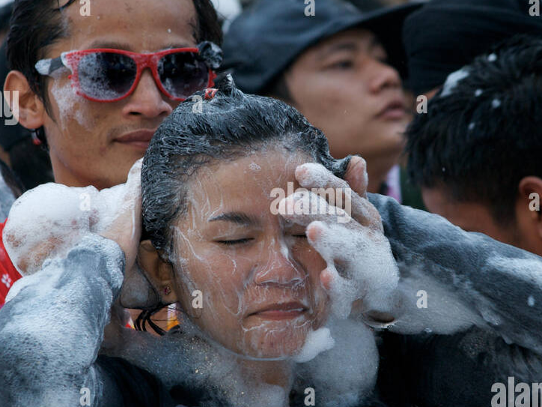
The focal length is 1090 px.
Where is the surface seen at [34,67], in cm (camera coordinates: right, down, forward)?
(-48, -27, 223)

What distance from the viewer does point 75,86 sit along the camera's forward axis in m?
2.13

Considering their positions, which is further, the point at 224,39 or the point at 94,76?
the point at 224,39

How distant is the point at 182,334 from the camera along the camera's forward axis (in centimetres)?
179

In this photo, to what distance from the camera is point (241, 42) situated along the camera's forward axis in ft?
11.4

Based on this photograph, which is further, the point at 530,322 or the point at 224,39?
the point at 224,39

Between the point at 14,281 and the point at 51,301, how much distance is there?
445 mm

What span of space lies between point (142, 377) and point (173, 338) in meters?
0.08

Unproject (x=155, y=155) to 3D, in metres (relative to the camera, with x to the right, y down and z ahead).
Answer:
(-0.19, -0.08, 1.77)

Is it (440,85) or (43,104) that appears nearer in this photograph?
(43,104)

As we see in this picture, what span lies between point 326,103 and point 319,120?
0.06m

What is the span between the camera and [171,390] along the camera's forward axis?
5.77ft

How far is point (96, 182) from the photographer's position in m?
2.17

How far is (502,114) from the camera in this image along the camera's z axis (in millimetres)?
2498

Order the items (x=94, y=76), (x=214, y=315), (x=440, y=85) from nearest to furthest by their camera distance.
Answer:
(x=214, y=315)
(x=94, y=76)
(x=440, y=85)

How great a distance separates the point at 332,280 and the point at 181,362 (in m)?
0.29

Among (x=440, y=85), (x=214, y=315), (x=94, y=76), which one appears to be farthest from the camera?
(x=440, y=85)

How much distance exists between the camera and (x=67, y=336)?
154cm

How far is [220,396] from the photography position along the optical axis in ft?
5.75

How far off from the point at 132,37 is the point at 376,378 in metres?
0.82

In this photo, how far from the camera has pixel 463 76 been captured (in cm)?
266

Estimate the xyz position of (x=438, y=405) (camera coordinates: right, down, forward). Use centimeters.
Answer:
(29, 35, 188)

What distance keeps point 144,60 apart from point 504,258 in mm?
803
